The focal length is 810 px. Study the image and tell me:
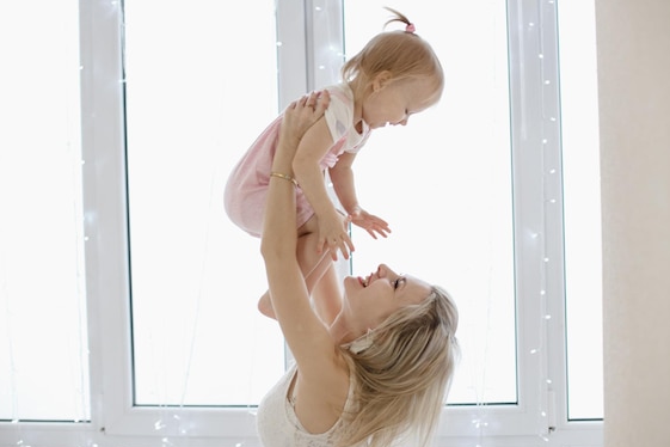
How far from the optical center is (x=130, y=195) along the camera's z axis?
2753mm

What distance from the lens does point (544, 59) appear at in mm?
2567

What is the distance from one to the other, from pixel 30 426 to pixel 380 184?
1461mm

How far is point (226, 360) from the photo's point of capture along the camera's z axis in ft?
8.86

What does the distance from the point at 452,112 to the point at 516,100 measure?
0.68 ft

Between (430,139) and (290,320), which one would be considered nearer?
(290,320)

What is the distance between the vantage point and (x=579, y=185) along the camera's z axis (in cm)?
264

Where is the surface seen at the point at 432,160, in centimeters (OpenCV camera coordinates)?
(31, -20, 257)

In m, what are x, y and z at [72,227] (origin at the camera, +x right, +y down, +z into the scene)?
(-0.90, 0.01, 2.76)

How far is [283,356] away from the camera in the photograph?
2693 millimetres

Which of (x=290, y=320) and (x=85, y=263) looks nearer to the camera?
(x=290, y=320)

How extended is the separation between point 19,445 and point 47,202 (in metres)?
0.83

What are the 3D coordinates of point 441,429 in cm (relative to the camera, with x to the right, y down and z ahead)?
(34, 66, 259)

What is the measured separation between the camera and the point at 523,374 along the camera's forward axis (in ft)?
8.56

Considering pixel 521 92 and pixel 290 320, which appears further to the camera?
pixel 521 92

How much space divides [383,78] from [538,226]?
1161 mm

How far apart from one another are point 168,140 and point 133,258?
1.39 ft

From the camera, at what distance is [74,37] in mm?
2704

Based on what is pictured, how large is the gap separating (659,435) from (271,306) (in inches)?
34.3

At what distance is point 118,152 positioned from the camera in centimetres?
271

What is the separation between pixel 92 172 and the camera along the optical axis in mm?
2718
